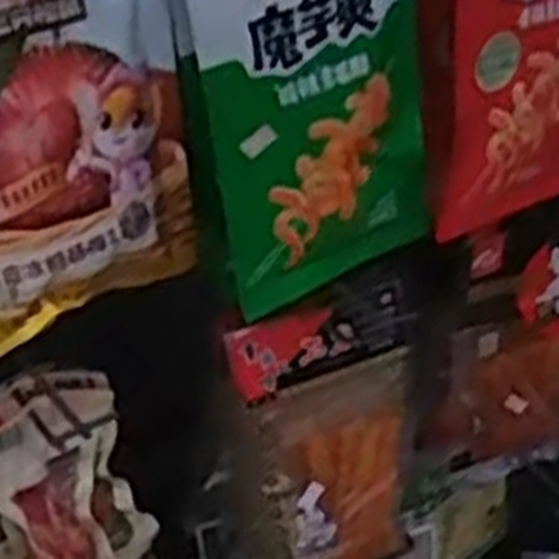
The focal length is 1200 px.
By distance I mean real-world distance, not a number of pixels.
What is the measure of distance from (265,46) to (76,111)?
0.11 meters

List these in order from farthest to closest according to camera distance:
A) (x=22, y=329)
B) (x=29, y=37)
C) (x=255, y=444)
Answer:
1. (x=255, y=444)
2. (x=22, y=329)
3. (x=29, y=37)

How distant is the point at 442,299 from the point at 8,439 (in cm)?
31.4

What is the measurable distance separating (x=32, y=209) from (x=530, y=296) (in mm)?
405

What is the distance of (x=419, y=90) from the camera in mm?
742

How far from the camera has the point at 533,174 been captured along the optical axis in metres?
0.82

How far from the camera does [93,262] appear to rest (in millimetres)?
699

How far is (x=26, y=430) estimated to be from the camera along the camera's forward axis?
0.75 m

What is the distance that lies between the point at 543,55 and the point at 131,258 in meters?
0.29

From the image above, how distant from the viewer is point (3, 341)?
694mm

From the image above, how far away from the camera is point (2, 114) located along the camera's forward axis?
0.64m

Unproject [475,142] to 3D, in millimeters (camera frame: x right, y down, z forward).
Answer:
(125, -87, 764)

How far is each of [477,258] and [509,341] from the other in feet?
0.29

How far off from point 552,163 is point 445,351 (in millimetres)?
175

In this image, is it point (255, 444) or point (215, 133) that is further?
point (255, 444)

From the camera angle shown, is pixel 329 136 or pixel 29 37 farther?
pixel 329 136

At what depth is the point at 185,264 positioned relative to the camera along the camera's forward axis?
2.423 ft

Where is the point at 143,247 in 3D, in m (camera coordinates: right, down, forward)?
(-0.078, -0.018, 0.715)

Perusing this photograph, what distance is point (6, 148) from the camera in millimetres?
643

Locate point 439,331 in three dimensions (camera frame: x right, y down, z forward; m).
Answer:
(0.118, 0.038, 0.877)

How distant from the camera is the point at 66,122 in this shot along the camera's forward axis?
2.159ft

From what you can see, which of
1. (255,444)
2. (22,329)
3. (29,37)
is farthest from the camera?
(255,444)
